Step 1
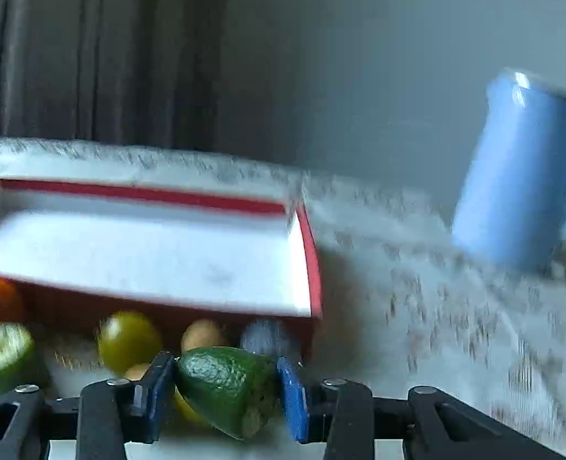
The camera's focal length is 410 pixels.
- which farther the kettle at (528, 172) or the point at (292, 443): The kettle at (528, 172).
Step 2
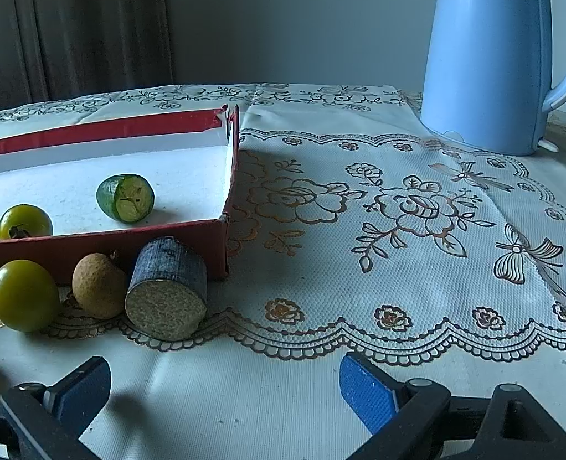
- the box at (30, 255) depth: 18.0 centimeters.
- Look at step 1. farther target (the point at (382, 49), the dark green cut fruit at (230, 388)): The point at (382, 49).
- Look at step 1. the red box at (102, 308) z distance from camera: 21.4 centimeters.
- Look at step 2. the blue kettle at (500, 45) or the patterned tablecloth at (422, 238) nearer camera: The patterned tablecloth.
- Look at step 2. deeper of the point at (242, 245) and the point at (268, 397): The point at (242, 245).
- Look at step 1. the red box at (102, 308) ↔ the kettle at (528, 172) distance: 45.3 centimeters.
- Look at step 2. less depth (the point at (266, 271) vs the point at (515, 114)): The point at (266, 271).
